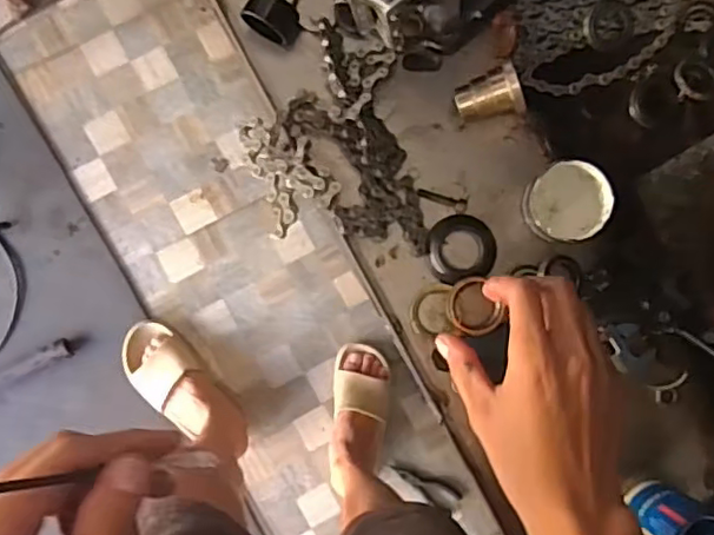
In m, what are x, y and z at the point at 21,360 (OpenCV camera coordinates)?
(-0.598, 0.168, 1.352)

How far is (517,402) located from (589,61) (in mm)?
259

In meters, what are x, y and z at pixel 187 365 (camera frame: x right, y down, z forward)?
(-0.298, 0.177, 1.307)

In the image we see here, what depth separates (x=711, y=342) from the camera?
48.5 cm

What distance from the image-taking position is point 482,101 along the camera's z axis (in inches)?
18.87

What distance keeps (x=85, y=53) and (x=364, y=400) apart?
32.42 inches

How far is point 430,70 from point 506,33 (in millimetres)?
58

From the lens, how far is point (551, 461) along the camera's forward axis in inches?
14.84

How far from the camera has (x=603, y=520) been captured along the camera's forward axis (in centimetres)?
37.2

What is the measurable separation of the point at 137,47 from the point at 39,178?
300 mm

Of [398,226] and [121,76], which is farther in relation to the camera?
[121,76]

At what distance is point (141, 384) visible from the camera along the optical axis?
53.32 inches

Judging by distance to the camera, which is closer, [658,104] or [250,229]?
[658,104]

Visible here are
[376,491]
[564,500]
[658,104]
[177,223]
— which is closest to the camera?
[564,500]

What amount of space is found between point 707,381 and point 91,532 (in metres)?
0.411

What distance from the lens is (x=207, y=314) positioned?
4.472 ft

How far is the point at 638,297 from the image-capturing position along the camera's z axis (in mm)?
487

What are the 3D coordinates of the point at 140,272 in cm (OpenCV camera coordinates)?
(-40.0, 1.1, 138.3)

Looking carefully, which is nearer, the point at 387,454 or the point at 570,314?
the point at 570,314

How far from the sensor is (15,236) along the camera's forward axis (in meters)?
1.341

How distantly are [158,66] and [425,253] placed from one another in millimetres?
1053

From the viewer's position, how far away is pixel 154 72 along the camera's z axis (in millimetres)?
1390

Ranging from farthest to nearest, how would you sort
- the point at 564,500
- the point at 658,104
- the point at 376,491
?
the point at 376,491 > the point at 658,104 > the point at 564,500
